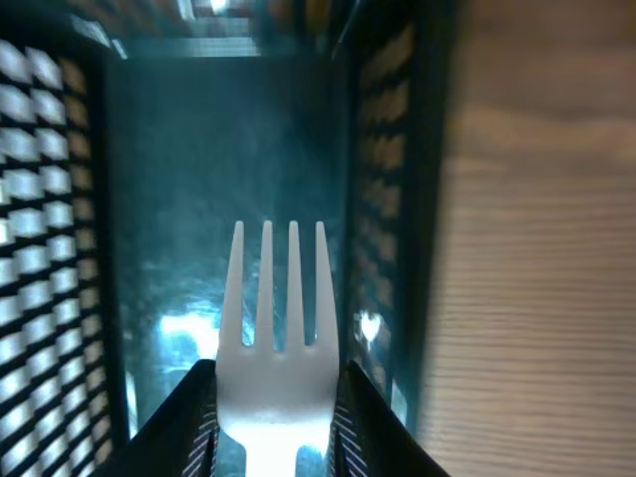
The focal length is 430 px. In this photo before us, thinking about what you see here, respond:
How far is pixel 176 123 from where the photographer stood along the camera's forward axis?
0.563 ft

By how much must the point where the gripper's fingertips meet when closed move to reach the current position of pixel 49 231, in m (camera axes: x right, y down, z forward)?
(-0.082, -0.037, 0.045)

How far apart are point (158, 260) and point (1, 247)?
2.76 inches

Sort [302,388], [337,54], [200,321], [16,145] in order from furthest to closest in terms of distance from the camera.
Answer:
[200,321]
[337,54]
[16,145]
[302,388]

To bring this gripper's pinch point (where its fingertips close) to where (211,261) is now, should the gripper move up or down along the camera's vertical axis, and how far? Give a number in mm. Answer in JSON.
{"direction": "up", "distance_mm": 24}

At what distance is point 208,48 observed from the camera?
16.6 centimetres

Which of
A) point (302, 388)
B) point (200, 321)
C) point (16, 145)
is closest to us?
point (302, 388)

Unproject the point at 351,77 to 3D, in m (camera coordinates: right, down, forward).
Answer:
(0.013, -0.063, 0.170)

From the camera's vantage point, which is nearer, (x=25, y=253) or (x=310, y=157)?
(x=25, y=253)

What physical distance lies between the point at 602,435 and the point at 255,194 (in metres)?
0.191

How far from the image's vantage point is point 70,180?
5.90 inches

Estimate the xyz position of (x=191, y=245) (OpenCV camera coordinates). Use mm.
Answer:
(-55, 3, 183)

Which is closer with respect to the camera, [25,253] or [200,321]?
[25,253]

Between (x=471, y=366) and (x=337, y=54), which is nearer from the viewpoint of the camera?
(x=337, y=54)

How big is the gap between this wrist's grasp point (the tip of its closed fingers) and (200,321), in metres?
0.106

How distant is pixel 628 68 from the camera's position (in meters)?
0.175

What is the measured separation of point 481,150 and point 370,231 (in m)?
0.055

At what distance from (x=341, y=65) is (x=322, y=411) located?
0.424ft

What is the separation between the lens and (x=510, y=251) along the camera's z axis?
190mm

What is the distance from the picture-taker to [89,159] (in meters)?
0.161

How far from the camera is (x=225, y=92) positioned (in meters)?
0.170

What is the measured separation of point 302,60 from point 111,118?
81 mm

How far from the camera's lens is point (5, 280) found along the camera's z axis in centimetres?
12.0

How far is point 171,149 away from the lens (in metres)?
0.173

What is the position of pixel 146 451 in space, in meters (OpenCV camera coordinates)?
(-0.025, 0.031, 0.060)

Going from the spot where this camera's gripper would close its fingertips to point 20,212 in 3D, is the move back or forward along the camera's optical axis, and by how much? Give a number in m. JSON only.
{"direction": "forward", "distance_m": 0.030}

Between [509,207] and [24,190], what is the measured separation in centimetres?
18.1
